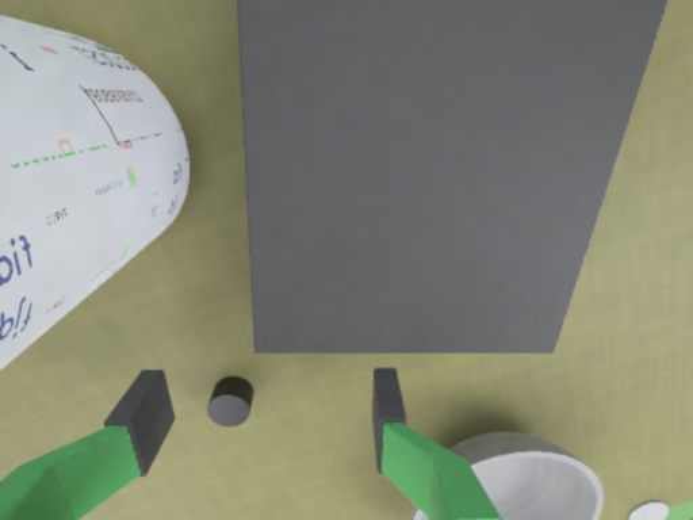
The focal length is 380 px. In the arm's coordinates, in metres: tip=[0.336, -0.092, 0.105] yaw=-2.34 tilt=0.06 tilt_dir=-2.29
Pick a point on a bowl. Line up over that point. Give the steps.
Bowl: pixel (531, 478)
Where the gripper would land: (277, 359)
Error right in the picture ~ 0.125 m
Error up in the picture ~ -0.077 m
Picture right, in the arm's axes = (cos(yaw), sin(yaw)) = (cos(-2.34), sin(-2.34)) = (-0.696, -0.718)
Picture up, in the arm's axes = (-sin(yaw), cos(yaw)) = (0.718, -0.696)
Move = error right * picture right + error up * picture up = 0.125 * (-0.696, -0.718) + (-0.077) * (0.718, -0.696) = (-0.142, -0.036) m
New position = tip + move = (0.336, -0.092) + (-0.142, -0.036) = (0.194, -0.128) m
Length of the move = sqrt((-0.142)**2 + (-0.036)**2) = 0.146 m
Lined up to begin with (within 0.02 m)? 0.146 >= 0.02, so no
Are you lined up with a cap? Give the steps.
Cap: pixel (230, 401)
Where the gripper would land: (277, 359)
Error right in the picture ~ -0.018 m
Error up in the picture ~ -0.010 m
Picture right, in the arm's axes = (cos(yaw), sin(yaw)) = (cos(-2.34), sin(-2.34)) = (-0.696, -0.718)
Picture up, in the arm's axes = (-sin(yaw), cos(yaw)) = (0.718, -0.696)
Move = error right * picture right + error up * picture up = -0.018 * (-0.696, -0.718) + (-0.010) * (0.718, -0.696) = (0.005, 0.020) m
New position = tip + move = (0.336, -0.092) + (0.005, 0.020) = (0.341, -0.072) m
Length of the move = sqrt(0.005**2 + 0.020**2) = 0.021 m
Lined up (within 0.02 m)? 0.021 >= 0.02, so no
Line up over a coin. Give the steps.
Coin: pixel (649, 511)
Where the gripper would land: (277, 359)
Error right in the picture ~ 0.205 m
Error up in the picture ~ -0.116 m
Picture right, in the arm's axes = (cos(yaw), sin(yaw)) = (cos(-2.34), sin(-2.34)) = (-0.696, -0.718)
Picture up, in the arm's axes = (-sin(yaw), cos(yaw)) = (0.718, -0.696)
Move = error right * picture right + error up * picture up = 0.205 * (-0.696, -0.718) + (-0.116) * (0.718, -0.696) = (-0.226, -0.066) m
New position = tip + move = (0.336, -0.092) + (-0.226, -0.066) = (0.110, -0.158) m
Length of the move = sqrt((-0.226)**2 + (-0.066)**2) = 0.235 m
Lined up to begin with (within 0.02 m)? 0.235 >= 0.02, so no
